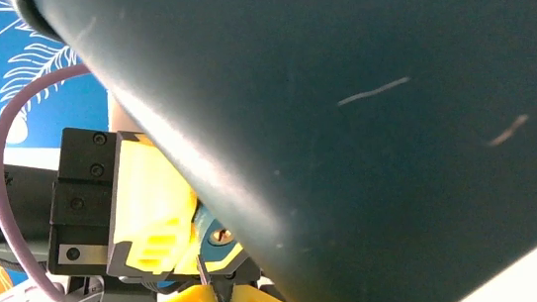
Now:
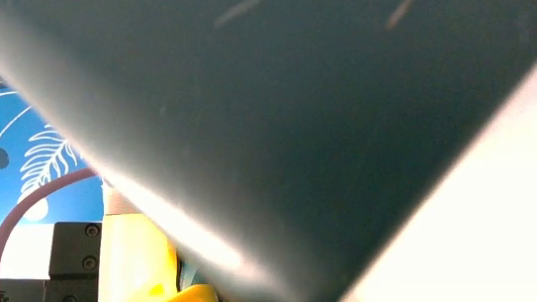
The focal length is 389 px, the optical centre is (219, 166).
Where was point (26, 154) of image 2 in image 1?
[5, 76]
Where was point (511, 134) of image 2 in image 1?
hidden
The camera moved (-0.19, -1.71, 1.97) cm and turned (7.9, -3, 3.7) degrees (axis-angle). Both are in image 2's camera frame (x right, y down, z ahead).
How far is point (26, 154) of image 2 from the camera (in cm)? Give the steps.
Same point in image 1: (5, 76)
Lens distortion: small
Corrected for the turn = (5, 76) rotated by (-7.9, 3, -3.7) degrees = (31, 145)
Parallax in y = 145 - 154 = -9 px, too small to triangulate
Depth ≈ 63.5 cm
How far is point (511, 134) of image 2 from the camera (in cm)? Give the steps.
Same point in image 1: hidden, so can't triangulate
Depth ≈ 20.6 cm
